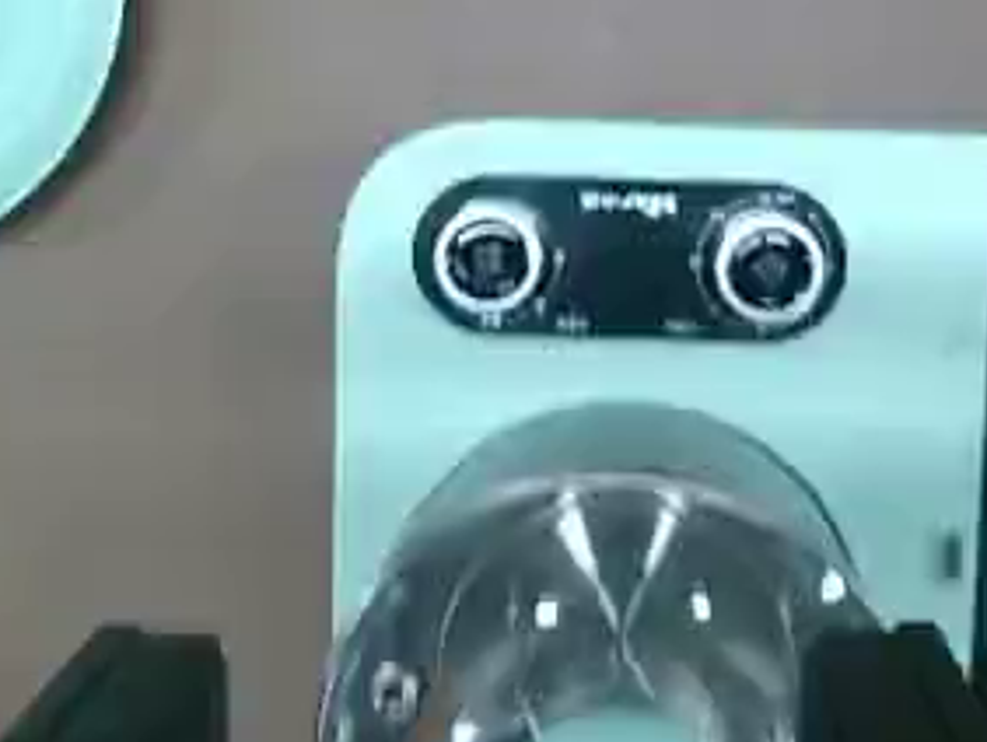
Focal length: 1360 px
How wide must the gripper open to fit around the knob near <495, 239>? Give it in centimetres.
3.5cm

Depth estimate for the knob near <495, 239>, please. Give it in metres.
0.427m

